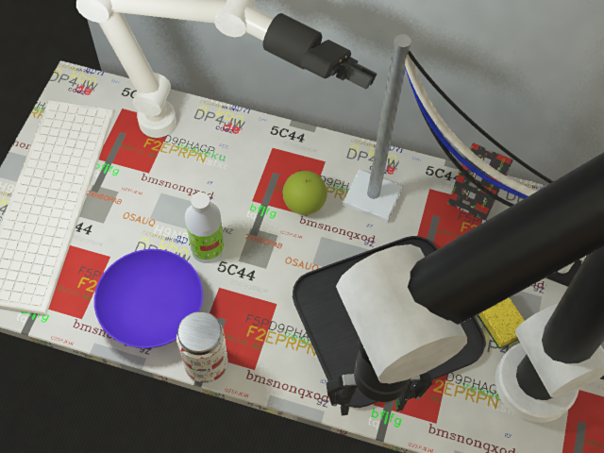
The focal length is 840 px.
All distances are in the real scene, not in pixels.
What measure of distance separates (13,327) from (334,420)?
0.56m

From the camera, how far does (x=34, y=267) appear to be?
1467 mm

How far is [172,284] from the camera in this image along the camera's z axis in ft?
4.82

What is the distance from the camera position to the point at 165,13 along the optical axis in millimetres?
1376

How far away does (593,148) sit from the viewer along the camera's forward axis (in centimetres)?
169.1

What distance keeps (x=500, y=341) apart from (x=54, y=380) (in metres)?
1.29

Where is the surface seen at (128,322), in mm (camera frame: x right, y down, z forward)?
(-294, 163, 1435)

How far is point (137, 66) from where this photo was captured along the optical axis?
147.5 cm

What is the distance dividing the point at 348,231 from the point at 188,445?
2.955ft

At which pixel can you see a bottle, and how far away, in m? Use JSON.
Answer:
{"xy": [204, 229], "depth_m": 1.394}

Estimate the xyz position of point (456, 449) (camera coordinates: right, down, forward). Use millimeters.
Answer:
(247, 357, 1349)

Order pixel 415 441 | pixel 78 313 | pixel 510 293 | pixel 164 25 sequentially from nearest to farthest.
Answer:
pixel 510 293 → pixel 415 441 → pixel 78 313 → pixel 164 25

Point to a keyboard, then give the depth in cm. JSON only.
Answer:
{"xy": [48, 203], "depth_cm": 153.0}

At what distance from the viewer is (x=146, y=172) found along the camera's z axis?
1588mm

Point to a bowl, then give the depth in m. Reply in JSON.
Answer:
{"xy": [147, 297], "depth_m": 1.459}

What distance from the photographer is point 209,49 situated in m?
1.78

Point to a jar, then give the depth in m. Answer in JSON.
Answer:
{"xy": [202, 346], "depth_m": 1.275}

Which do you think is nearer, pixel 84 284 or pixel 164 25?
pixel 84 284

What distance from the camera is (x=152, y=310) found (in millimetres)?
1447

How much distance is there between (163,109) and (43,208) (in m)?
0.28

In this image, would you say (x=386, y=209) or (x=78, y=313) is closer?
(x=78, y=313)
